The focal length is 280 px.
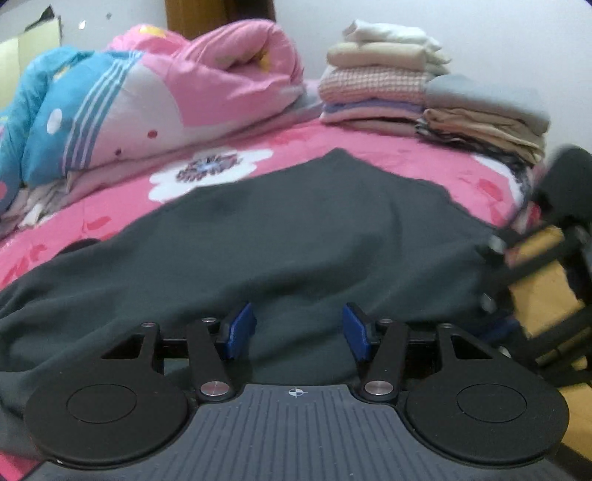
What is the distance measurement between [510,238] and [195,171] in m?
0.491

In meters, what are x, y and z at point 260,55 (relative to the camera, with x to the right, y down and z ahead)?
(-0.093, -0.484, 0.596)

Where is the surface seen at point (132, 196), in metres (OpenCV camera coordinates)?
(-0.290, -0.082, 0.427)

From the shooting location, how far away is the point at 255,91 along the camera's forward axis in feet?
1.723

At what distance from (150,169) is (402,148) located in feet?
1.654

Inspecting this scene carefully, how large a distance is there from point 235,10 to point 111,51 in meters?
2.395

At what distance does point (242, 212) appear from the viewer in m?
0.266

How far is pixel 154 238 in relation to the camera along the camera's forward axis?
23.3 centimetres

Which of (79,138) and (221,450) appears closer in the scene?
(221,450)

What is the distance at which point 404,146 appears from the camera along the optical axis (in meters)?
0.449

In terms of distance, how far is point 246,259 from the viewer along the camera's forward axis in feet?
0.654

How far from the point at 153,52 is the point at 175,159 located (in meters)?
0.357

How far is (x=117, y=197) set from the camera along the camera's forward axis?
438 mm

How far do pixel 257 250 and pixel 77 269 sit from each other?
0.162 m

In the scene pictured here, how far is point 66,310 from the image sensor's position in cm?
14.6

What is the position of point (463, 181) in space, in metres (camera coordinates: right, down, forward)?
(0.217, -0.079, 0.305)

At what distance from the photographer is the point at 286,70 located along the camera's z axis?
24.49 inches

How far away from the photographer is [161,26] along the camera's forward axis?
1679 mm

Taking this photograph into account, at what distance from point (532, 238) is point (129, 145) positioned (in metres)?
0.616

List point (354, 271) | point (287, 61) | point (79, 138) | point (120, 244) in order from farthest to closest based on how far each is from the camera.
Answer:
point (287, 61) → point (79, 138) → point (120, 244) → point (354, 271)

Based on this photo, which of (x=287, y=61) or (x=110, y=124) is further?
(x=287, y=61)

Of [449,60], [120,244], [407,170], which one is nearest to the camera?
[120,244]

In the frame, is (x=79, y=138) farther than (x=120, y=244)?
Yes
